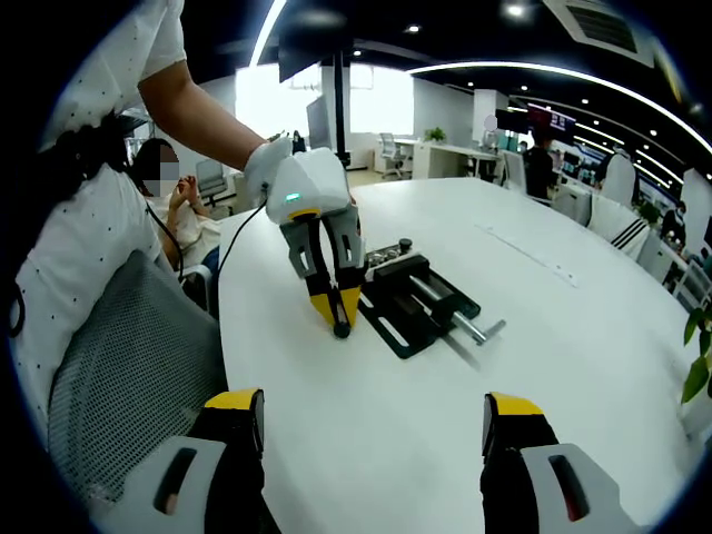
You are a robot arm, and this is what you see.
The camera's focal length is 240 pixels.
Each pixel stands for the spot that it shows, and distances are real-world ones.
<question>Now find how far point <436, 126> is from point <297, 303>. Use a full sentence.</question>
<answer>Taking depth into account, point <297, 303> and point <436, 126> are 5.65 meters apart.</answer>
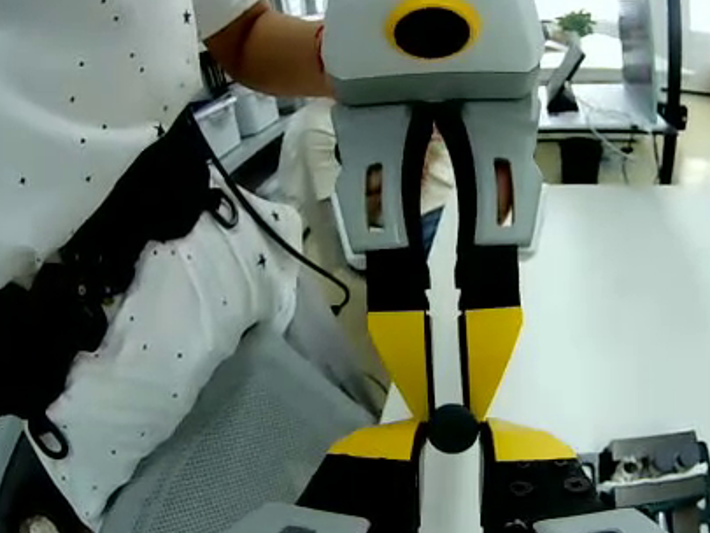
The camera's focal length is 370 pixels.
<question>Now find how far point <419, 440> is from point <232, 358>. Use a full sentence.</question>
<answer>Taking depth into account, point <232, 358> and point <419, 440> are 0.23 meters apart.</answer>
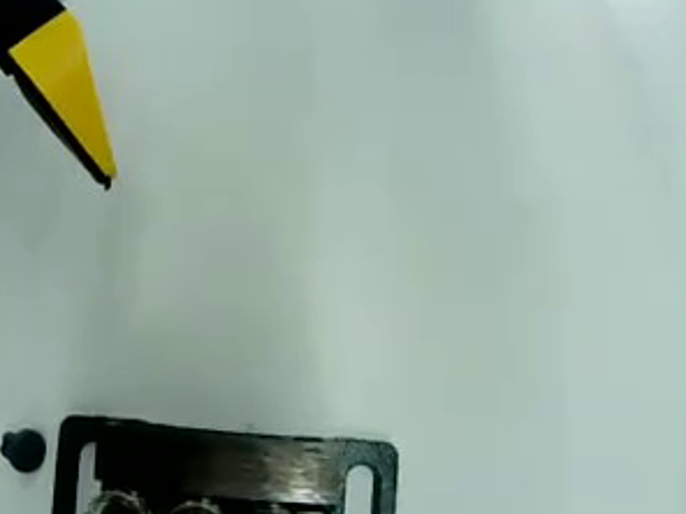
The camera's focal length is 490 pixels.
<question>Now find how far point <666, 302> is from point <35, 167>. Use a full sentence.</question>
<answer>Taking depth into account, point <35, 167> and point <666, 302> are 0.36 meters apart.</answer>
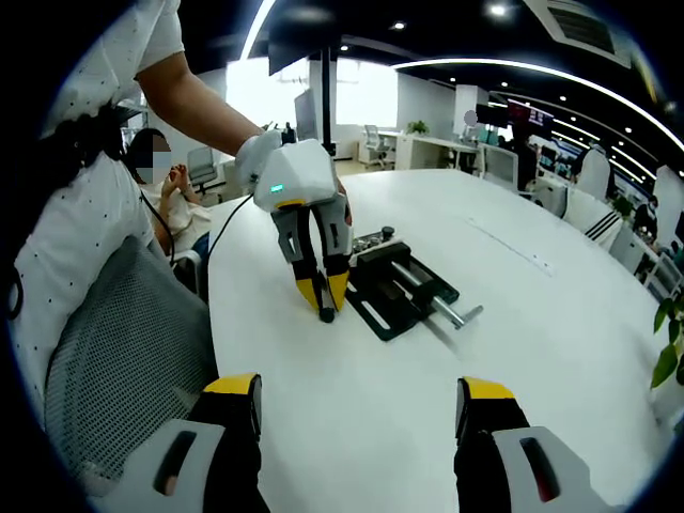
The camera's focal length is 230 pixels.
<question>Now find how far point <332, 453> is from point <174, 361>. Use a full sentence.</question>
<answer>Taking depth into account, point <174, 361> and point <332, 453> are 0.19 meters apart.</answer>
